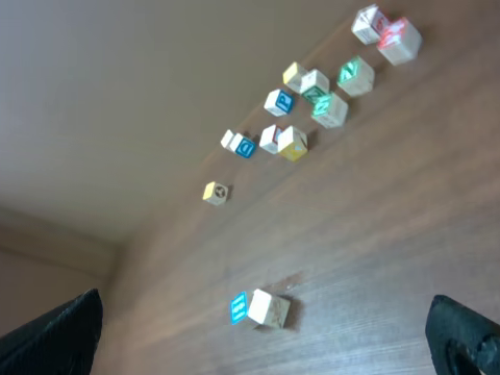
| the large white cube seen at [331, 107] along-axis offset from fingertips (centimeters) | 35 |
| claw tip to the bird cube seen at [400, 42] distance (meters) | 0.36 |
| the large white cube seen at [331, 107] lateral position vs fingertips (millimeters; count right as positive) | 80 |
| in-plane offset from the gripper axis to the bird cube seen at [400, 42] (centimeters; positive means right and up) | [14, 6] |
